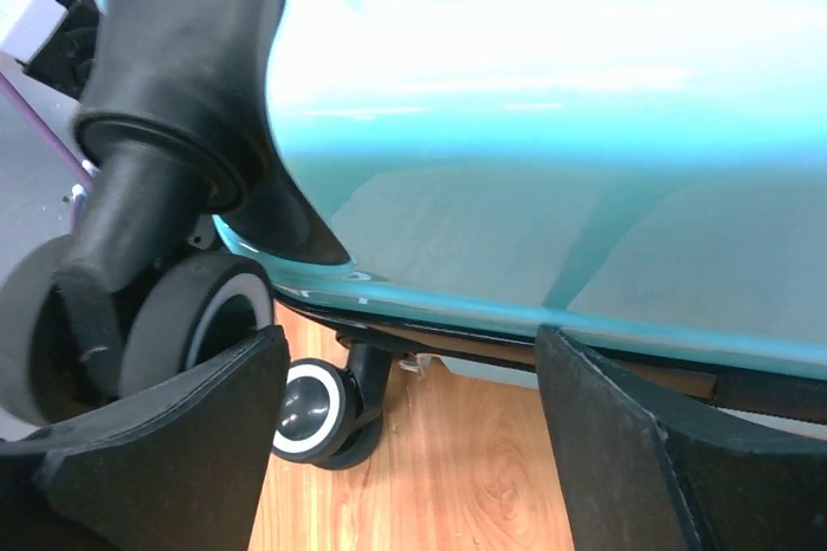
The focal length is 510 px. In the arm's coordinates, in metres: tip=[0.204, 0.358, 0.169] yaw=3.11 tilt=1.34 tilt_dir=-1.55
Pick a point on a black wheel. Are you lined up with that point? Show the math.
Black wheel: at (207, 304)
Going straight down, the gripper lands at: (465, 433)
Error right in the picture ≈ -0.031 m
Error up in the picture ≈ -0.005 m, after correcting for the viewing angle (in raw pixels, the point is above the landing spot)
Picture right, in the arm's axes = (cos(yaw), sin(yaw)) = (cos(3.11), sin(3.11)) = (-1.000, 0.032)
Picture up, in the arm's axes = (-sin(yaw), cos(yaw)) = (-0.032, -1.000)
Move = error right × picture right + error up × picture up = -0.031 × (-1.000, 0.032) + (-0.005) × (-0.032, -1.000) = (0.031, 0.004) m
Goal = tip + move = (0.204, 0.358) + (0.031, 0.004) = (0.235, 0.362) m
Distance to move = √(0.031² + 0.004²) = 0.031 m
Lined up (within 0.02 m)? 0.031 ≥ 0.02, so no
